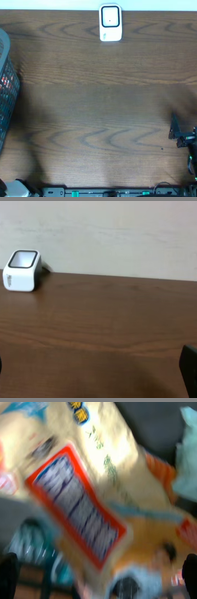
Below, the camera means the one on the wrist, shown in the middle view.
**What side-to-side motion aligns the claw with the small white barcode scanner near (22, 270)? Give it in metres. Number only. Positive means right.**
-0.177

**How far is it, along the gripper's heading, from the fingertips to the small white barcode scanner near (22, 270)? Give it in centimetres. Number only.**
39.0

